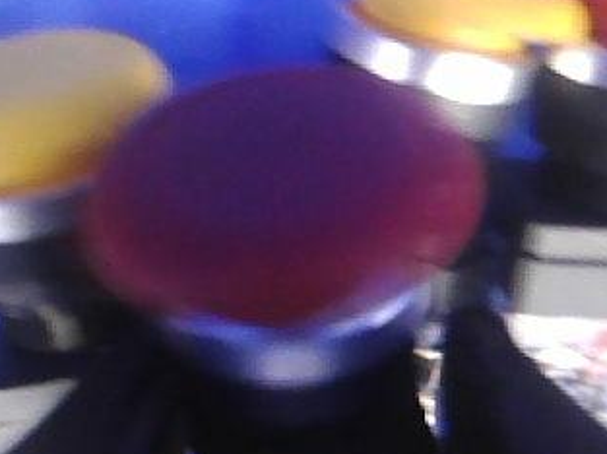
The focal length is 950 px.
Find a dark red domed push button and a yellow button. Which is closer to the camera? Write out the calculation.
Dark red domed push button: pixel (293, 194), depth ≈ 9.5 cm
Yellow button: pixel (18, 115), depth ≈ 11.7 cm
Comparison: 9.5 < 11.7
Closer to the camera: dark red domed push button
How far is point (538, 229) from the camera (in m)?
0.139
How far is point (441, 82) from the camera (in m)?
0.127
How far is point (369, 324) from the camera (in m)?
0.090
